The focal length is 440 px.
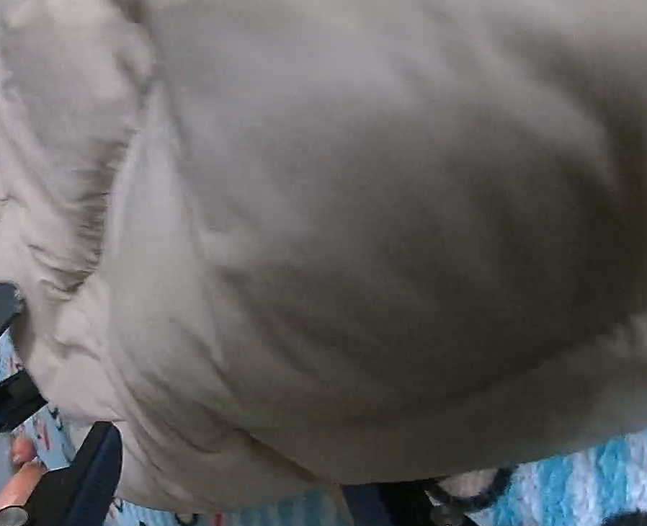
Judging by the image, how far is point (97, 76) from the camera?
0.081 m

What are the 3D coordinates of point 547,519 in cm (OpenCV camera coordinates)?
(6.4, 6.4, 9.4)

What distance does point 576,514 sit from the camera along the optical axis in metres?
0.089

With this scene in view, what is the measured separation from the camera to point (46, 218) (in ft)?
0.413

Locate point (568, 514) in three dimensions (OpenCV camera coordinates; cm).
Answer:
(6.9, 6.1, 9.0)

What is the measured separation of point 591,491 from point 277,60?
0.376 ft

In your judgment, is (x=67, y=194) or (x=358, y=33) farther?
(x=67, y=194)

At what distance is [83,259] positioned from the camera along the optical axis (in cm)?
13.4

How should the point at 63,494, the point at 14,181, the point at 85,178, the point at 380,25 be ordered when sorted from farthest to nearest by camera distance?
the point at 14,181, the point at 85,178, the point at 63,494, the point at 380,25

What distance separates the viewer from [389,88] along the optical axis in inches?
1.65

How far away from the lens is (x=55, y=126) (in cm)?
9.6

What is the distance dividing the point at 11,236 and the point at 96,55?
127 mm

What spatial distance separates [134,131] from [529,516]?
137 mm

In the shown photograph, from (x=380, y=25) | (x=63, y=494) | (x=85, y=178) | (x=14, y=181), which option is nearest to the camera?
(x=380, y=25)

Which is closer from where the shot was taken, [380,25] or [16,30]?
[380,25]

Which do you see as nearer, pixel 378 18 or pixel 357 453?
pixel 378 18

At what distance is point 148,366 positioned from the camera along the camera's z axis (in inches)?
3.64

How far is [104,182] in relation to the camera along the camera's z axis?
102 millimetres

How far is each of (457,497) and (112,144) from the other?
0.417ft

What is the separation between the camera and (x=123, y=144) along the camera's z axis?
0.090 meters

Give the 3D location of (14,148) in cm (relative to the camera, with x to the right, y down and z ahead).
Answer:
(-10.2, -4.3, 12.2)
